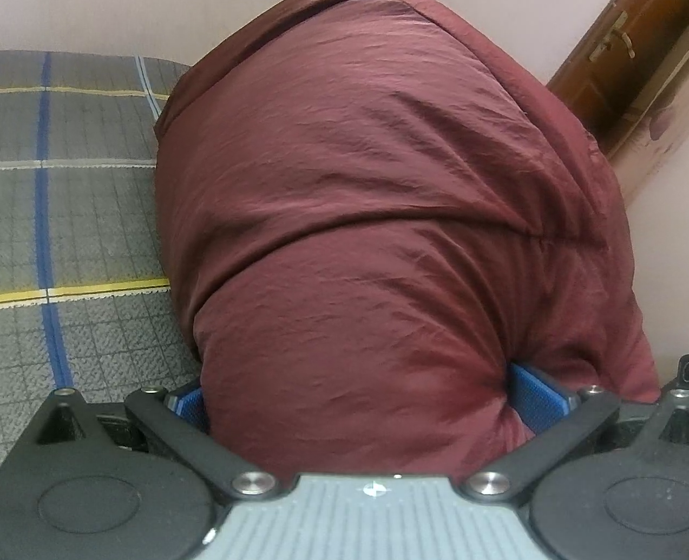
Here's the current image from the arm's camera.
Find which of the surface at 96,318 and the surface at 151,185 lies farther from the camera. surface at 151,185
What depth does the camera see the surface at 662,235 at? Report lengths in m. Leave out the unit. 1.122
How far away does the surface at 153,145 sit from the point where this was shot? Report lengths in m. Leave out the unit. 0.281
